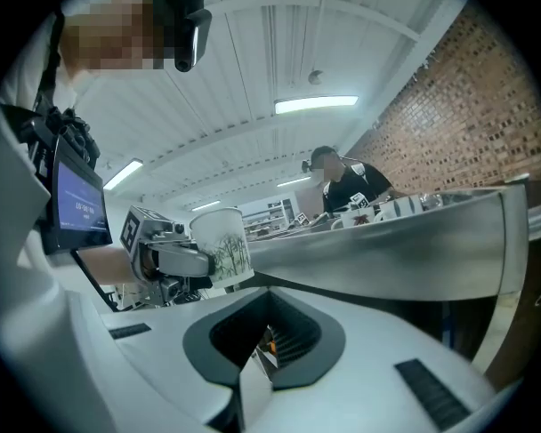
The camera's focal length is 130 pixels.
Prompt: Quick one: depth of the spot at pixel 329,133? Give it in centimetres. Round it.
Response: 244 cm

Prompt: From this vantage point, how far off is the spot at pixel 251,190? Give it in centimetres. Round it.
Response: 394 cm

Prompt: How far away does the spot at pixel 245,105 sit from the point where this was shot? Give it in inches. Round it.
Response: 60 in

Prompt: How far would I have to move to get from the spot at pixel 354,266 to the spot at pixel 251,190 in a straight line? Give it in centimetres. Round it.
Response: 396 cm

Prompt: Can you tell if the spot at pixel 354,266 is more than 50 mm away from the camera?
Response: Yes

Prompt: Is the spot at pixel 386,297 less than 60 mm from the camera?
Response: No

